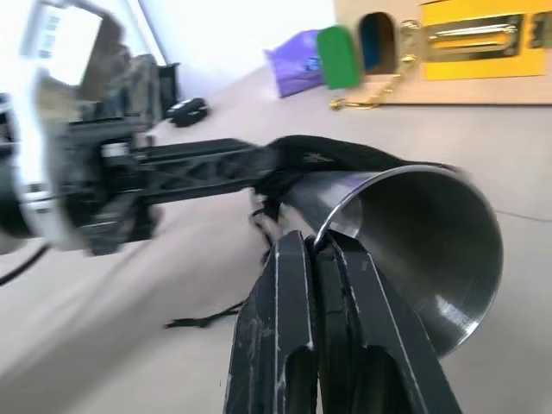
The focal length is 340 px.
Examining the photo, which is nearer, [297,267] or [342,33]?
[297,267]

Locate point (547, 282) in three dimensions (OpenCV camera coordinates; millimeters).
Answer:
(138, 38, 169)

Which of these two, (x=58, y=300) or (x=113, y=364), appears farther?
(x=58, y=300)

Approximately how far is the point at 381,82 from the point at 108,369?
0.375m

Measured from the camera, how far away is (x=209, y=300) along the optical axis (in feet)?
0.759

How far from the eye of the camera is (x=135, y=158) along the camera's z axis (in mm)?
155

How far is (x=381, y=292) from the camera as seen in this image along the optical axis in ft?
0.215

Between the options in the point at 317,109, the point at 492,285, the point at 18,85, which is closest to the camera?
the point at 492,285

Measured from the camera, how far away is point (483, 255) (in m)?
0.102

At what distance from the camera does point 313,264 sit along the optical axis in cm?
8.0

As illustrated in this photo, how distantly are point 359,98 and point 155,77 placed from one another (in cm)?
66.6

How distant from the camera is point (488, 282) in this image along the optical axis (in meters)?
0.101

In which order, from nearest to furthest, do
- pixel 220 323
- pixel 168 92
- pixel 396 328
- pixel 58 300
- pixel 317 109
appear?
pixel 396 328, pixel 220 323, pixel 58 300, pixel 317 109, pixel 168 92

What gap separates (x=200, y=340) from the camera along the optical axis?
0.680 ft

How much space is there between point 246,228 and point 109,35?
0.172 metres

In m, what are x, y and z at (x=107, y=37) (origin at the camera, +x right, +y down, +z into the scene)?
(-0.073, -0.074, 0.146)

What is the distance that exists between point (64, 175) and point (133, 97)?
2.798 ft

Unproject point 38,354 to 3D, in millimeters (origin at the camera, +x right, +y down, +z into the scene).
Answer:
(-172, 108, 242)

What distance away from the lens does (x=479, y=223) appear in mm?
98

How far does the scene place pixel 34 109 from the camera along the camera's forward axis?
0.135 meters

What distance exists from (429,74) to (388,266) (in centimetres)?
28.1

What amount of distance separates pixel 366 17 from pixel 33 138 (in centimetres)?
34.1

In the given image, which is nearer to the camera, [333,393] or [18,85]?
[333,393]
